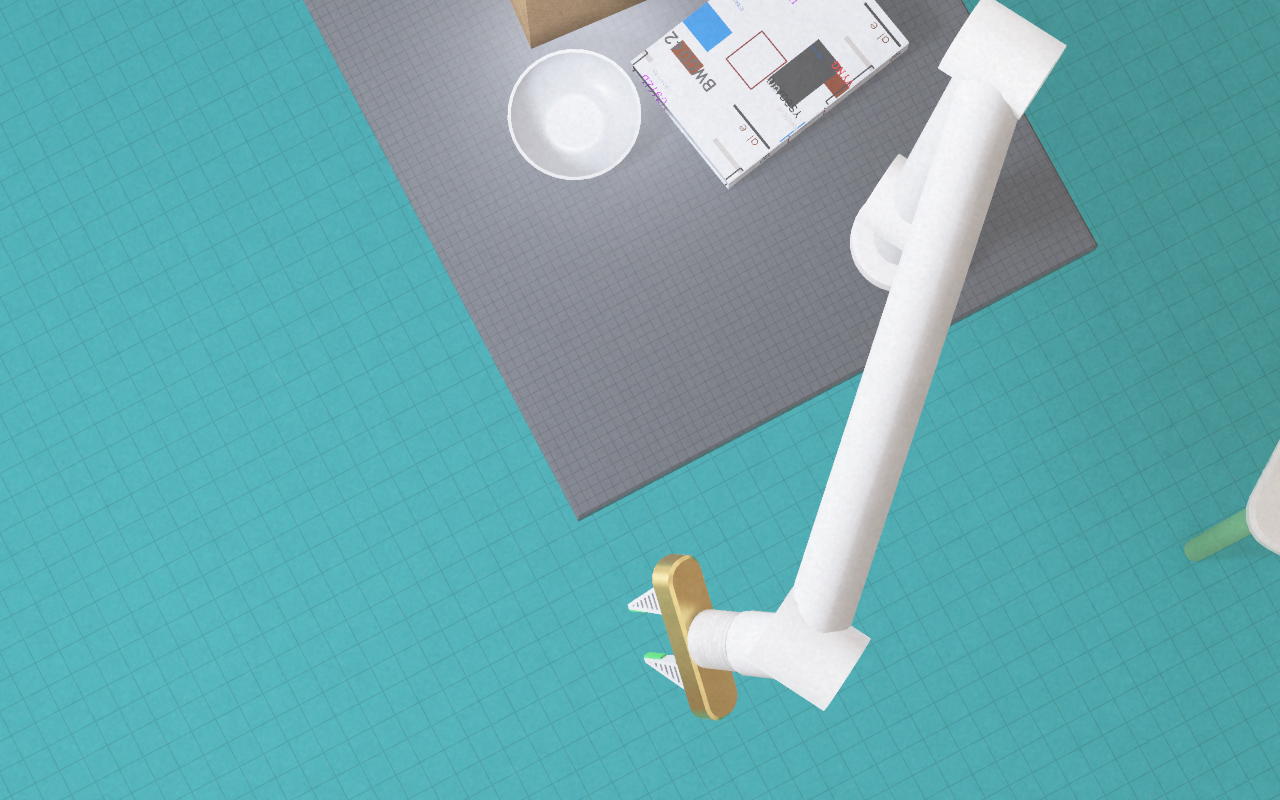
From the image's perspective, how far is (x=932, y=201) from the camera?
2888 mm

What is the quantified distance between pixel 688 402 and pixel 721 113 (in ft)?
0.916

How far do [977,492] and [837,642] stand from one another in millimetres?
1311

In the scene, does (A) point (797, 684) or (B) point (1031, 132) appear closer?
(A) point (797, 684)

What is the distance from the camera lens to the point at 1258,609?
4.200 m

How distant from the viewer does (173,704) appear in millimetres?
4179

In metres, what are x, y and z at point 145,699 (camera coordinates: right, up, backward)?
(-0.599, -0.363, -4.180)

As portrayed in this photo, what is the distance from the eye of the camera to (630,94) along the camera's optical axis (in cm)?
331.7

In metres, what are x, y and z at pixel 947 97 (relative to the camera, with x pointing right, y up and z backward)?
(0.263, 0.259, -2.951)

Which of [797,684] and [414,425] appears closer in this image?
[797,684]

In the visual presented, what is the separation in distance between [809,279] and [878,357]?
0.418 meters

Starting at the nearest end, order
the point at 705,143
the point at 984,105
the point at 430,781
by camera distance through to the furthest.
the point at 984,105
the point at 705,143
the point at 430,781

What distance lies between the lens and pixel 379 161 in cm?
426.9

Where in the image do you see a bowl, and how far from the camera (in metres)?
(574, 114), 3.335 metres

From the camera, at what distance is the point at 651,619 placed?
4195 millimetres

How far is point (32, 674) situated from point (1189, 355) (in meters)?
1.465

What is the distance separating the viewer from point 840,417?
4229mm

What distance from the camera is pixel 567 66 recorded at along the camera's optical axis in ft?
10.923
